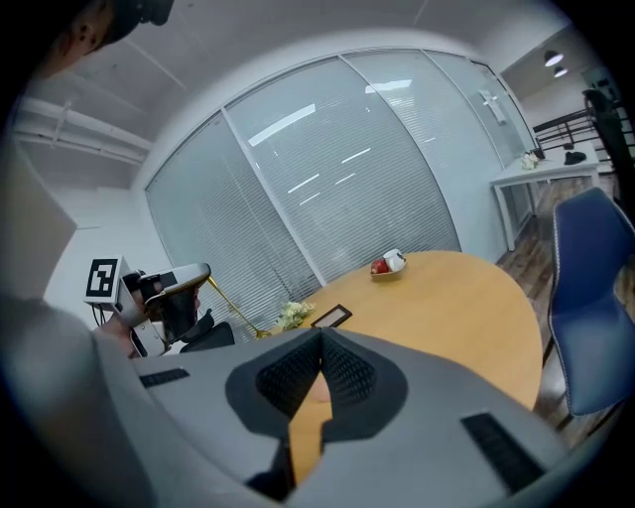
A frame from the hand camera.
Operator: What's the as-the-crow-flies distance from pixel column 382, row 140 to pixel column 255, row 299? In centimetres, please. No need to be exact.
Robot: 146 centimetres.
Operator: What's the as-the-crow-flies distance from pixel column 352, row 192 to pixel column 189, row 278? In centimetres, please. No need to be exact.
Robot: 93 centimetres.
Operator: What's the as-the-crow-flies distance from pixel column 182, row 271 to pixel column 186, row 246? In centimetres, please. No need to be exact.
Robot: 123 centimetres.
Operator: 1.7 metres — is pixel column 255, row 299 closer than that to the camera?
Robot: Yes.
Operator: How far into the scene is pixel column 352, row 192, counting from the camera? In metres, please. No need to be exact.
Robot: 0.90 metres.
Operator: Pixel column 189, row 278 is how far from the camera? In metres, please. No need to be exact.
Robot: 0.17 metres.
